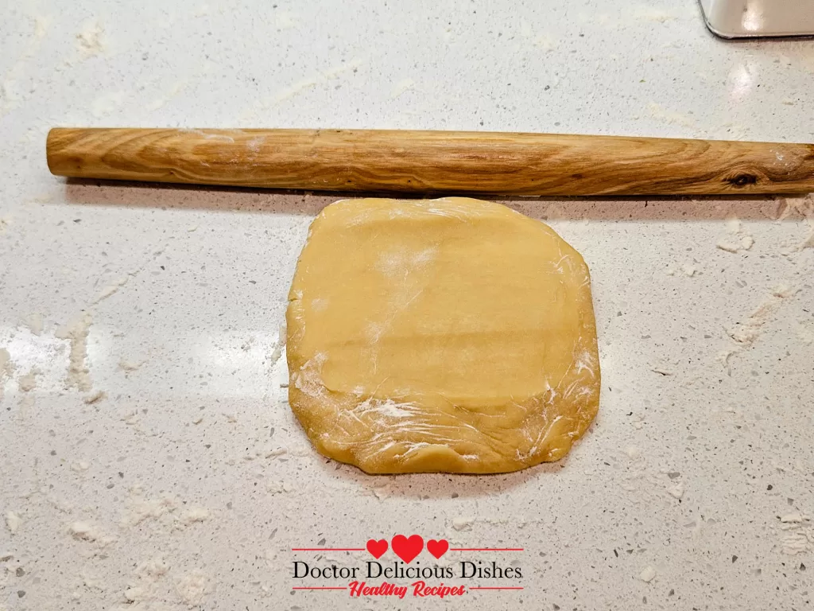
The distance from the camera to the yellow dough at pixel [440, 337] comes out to 58.1 cm.
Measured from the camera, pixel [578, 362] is 58.0 cm away.
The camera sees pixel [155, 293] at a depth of 63.4 cm.
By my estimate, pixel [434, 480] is 57.2 cm from the camera.
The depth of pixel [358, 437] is 56.2 cm.
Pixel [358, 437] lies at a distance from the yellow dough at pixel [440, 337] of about 7.6 cm.
